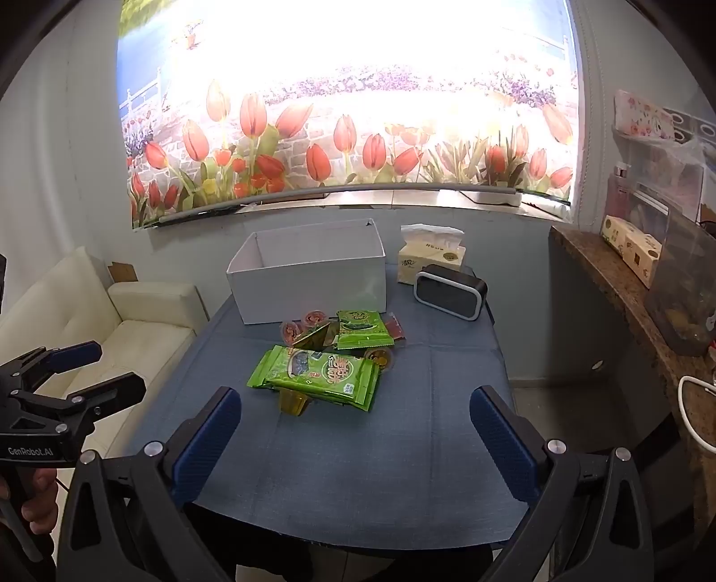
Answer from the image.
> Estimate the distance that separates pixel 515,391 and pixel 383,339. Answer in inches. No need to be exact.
37 inches
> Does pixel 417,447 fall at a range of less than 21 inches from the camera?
yes
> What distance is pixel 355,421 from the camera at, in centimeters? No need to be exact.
35 centimeters
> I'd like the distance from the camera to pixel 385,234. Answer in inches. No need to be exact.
29 inches
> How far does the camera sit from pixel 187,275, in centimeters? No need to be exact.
94 centimeters
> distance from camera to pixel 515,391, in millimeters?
997 millimeters
